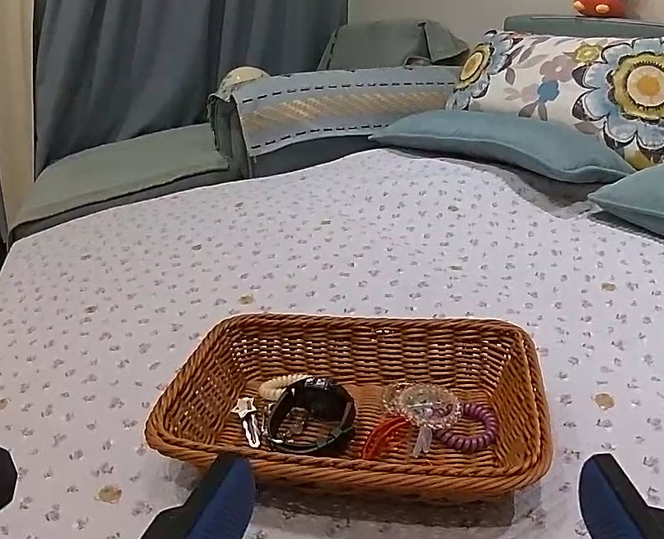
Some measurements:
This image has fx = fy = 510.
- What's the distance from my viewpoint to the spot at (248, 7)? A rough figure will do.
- ~223 centimeters
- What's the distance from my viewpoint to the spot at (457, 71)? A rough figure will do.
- ~155 centimeters
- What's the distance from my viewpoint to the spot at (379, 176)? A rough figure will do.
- ~110 centimeters
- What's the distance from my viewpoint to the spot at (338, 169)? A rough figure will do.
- ~121 centimeters
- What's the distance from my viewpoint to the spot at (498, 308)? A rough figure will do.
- ~57 centimeters
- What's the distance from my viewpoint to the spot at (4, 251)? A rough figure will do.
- ~216 centimeters
